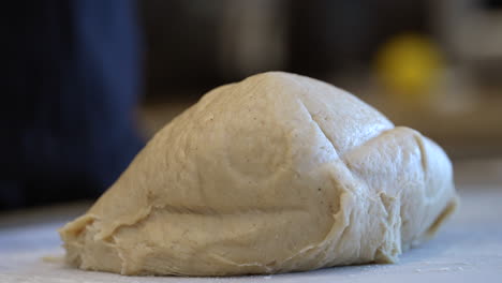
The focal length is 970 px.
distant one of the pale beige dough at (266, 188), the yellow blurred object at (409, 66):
the yellow blurred object
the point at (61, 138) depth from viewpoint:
78 centimetres
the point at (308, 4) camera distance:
138 centimetres
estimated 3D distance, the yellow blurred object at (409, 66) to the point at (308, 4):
17 centimetres
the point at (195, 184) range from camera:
56 centimetres
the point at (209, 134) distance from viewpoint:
56 centimetres
